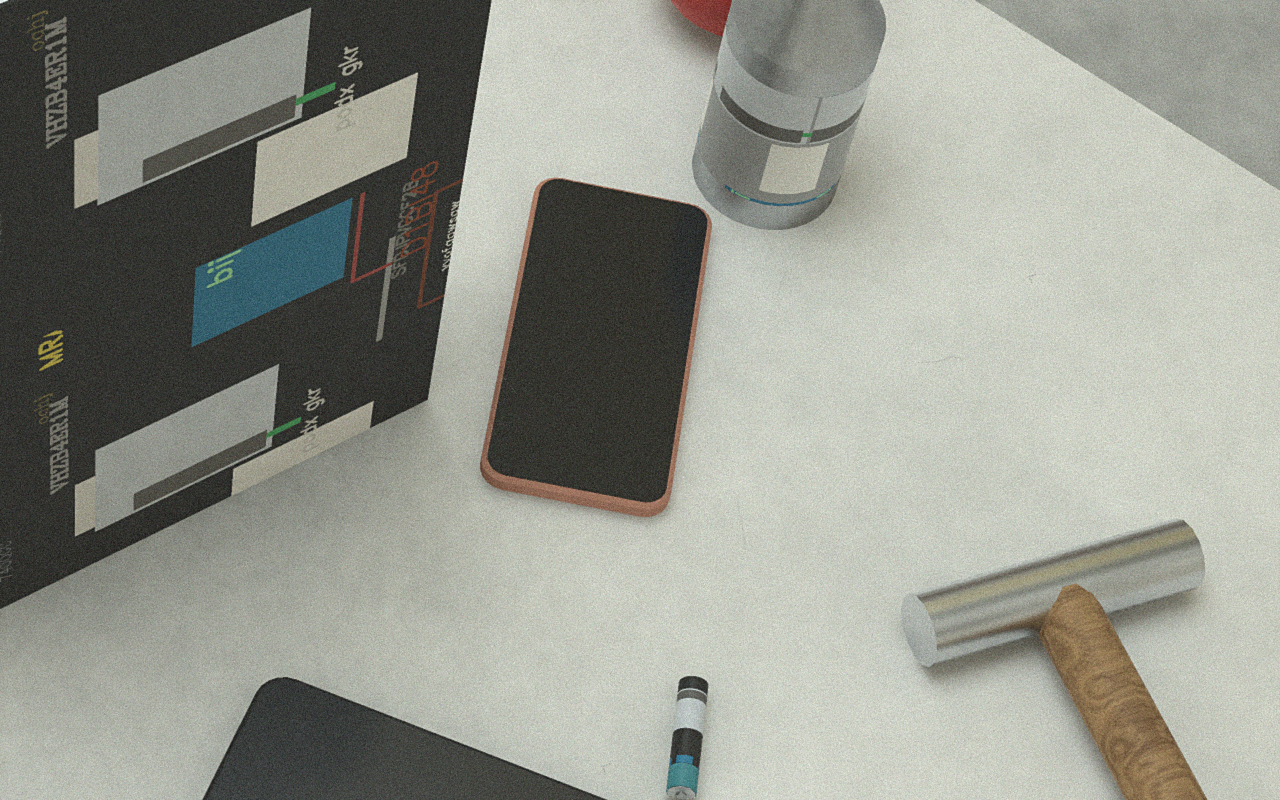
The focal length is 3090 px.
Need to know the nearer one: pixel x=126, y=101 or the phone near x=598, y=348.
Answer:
Between pixel x=126, y=101 and the phone near x=598, y=348, the lens is nearest to pixel x=126, y=101.
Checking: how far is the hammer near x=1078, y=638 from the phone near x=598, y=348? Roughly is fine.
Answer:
The phone near x=598, y=348 lies at a distance from the hammer near x=1078, y=638 of about 208 millimetres.
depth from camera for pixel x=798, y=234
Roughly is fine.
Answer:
The estimated depth of pixel x=798, y=234 from the camera is 1209 millimetres.
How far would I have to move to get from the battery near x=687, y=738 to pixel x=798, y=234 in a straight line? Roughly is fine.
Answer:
The battery near x=687, y=738 and pixel x=798, y=234 are 239 millimetres apart.
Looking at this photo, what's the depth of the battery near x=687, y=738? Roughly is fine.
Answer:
The estimated depth of the battery near x=687, y=738 from the camera is 1059 millimetres.
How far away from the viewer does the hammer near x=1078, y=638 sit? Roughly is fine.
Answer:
From the lens, the hammer near x=1078, y=638 is about 1090 millimetres away.
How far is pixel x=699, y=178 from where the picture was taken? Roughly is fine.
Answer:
Pixel x=699, y=178 appears at a camera distance of 1211 millimetres.
